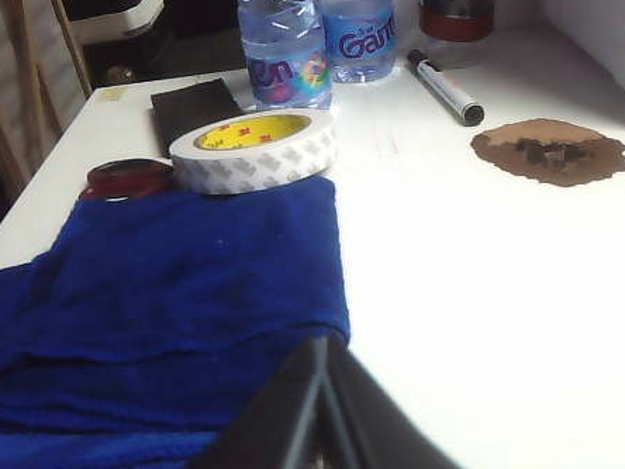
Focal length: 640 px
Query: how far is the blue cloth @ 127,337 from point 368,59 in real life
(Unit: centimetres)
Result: ~34.7 cm
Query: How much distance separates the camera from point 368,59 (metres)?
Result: ~0.565 m
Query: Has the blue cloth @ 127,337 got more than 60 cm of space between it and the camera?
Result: No
